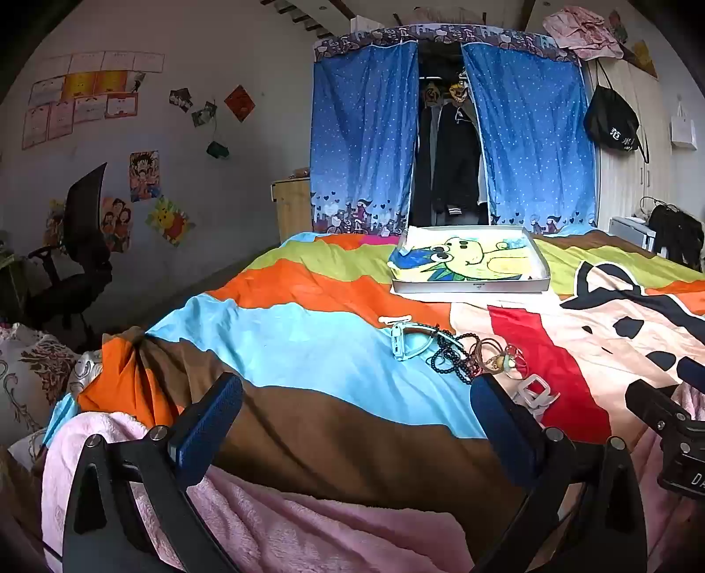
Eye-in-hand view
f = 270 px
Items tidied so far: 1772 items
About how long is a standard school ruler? A standard school ruler is about 30 centimeters long.
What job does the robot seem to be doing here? Sorting small accessories on a bed
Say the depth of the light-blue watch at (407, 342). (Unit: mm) 425
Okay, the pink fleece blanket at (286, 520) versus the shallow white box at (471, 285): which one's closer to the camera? pink fleece blanket
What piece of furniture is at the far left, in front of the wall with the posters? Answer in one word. Chair
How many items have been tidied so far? 1772 items
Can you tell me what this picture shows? A wide-angle view of a bedroom with black grippers in front of a colorful bedspread, where a few small accessories and a shallow box with a cartoon picture lie, and blue curtains hang behind.
